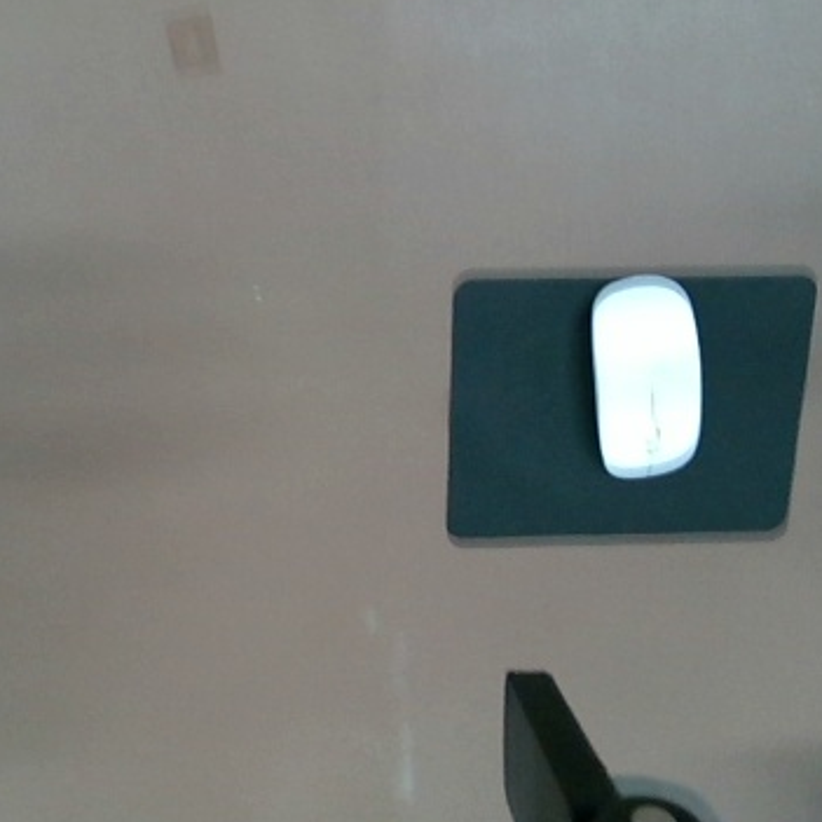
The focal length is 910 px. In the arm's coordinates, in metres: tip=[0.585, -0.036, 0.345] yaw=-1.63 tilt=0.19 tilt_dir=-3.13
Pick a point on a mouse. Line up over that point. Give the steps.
Mouse: pixel (647, 375)
Spot straight below the gripper: (269, 284)
Error right in the image: about 0.207 m
Error up in the image: about -0.053 m
Image right, in the arm's axes = (cos(yaw), sin(yaw)) = (cos(-1.63), sin(-1.63)) = (-0.059, -0.998)
Image up, in the arm's axes = (-sin(yaw), cos(yaw)) = (0.998, -0.059)
Move = error right * image right + error up * image up = 0.207 * (-0.059, -0.998) + (-0.053) * (0.998, -0.059) = (-0.065, -0.203) m
Goal = tip + move = (0.585, -0.036) + (-0.065, -0.203) = (0.520, -0.239) m
Length of the move = sqrt((-0.065)^2 + (-0.203)^2) = 0.213 m
Lined up before the move (within 0.02 m)? 0.213 >= 0.02, so no
